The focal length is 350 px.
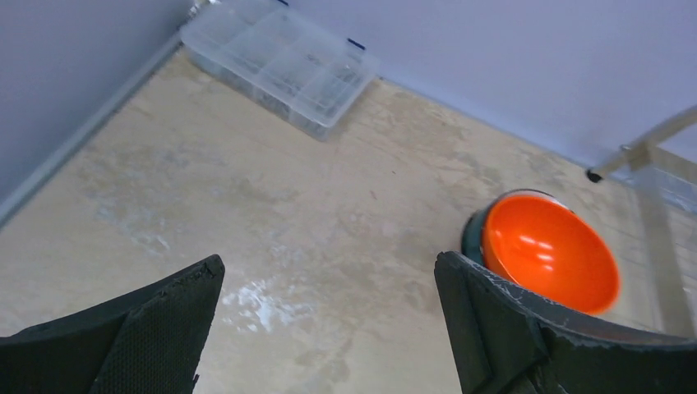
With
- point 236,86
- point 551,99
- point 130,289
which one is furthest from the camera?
point 551,99

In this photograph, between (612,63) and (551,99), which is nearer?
(612,63)

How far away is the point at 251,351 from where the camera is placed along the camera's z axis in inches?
11.28

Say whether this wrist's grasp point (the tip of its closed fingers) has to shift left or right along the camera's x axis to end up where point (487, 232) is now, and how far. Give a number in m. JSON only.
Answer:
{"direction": "right", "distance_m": 0.116}

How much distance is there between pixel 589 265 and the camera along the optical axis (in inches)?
11.78

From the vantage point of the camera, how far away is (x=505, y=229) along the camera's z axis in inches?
12.21

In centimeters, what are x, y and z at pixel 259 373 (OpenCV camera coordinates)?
(-7.5, 13.8, 28.1)

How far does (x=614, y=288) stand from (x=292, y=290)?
0.266m

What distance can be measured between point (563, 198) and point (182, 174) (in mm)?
468

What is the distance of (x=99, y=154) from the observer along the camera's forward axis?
1.099 ft

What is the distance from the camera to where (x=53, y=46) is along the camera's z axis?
317 millimetres

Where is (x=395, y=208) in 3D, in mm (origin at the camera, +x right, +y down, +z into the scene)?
(47, 9, 393)

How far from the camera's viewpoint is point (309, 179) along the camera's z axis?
38.3 centimetres

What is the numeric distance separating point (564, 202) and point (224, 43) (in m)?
0.469

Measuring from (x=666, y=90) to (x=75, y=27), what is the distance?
25.68 inches

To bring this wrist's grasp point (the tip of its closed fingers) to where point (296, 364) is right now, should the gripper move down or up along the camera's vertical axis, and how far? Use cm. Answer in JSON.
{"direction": "down", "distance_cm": 11.1}

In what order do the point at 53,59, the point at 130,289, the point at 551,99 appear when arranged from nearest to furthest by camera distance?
the point at 130,289 < the point at 53,59 < the point at 551,99

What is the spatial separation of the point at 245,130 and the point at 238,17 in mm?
148

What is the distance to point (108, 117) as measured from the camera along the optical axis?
0.358 meters

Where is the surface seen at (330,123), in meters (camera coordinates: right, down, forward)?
(-0.026, -0.084, 0.386)

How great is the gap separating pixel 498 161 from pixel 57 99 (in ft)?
1.643

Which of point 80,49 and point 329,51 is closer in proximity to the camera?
point 80,49

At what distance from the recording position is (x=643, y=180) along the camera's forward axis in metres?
0.436

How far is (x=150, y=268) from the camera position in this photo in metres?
0.297

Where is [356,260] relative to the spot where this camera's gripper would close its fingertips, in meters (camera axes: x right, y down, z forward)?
(0.010, 0.035, 0.202)

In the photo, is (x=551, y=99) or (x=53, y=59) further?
(x=551, y=99)

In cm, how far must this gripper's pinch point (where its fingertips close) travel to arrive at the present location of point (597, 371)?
10.2
